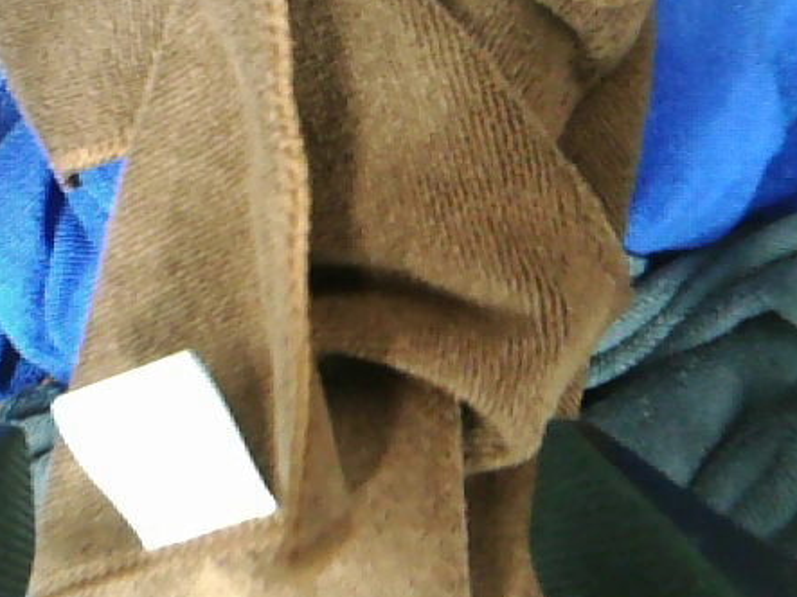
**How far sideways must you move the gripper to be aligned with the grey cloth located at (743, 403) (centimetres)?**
right 10.1

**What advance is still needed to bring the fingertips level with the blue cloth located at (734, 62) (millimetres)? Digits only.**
84

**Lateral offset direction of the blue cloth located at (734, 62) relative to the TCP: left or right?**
right

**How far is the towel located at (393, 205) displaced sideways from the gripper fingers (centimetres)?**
right 2.0

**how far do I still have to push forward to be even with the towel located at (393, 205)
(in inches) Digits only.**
1.6

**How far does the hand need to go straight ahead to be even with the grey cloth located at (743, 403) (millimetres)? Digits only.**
66

